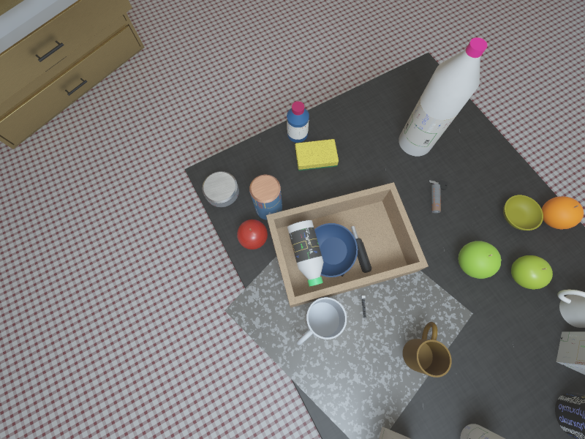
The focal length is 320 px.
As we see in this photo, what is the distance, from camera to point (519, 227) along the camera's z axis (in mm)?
775

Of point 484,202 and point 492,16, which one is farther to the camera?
point 492,16

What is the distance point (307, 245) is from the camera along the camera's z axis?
2.171 feet

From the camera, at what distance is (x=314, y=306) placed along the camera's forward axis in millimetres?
721

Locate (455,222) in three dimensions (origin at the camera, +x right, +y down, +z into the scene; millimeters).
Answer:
(398, 6, 789)

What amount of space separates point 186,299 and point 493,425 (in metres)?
1.108

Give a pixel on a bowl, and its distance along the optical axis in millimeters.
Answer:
(523, 213), 791 millimeters

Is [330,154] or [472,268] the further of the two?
[330,154]

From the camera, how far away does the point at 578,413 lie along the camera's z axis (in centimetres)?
60.2

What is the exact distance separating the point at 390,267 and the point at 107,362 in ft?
3.886

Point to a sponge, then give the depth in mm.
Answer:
[316,154], 818 mm

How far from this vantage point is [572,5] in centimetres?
188.3

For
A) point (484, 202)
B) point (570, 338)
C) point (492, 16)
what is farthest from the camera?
point (492, 16)

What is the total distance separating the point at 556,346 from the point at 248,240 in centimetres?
70.5

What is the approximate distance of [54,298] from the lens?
4.463 ft

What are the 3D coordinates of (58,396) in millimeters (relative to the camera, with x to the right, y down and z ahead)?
(-896, 677, 1242)

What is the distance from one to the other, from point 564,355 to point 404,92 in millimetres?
728

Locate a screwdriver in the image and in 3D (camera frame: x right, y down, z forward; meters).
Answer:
(361, 253), at (0.158, 0.077, 0.738)

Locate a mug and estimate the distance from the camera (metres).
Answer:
[324, 320], 0.711 metres

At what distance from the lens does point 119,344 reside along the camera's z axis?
4.266 feet

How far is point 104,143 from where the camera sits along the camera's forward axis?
1599 millimetres
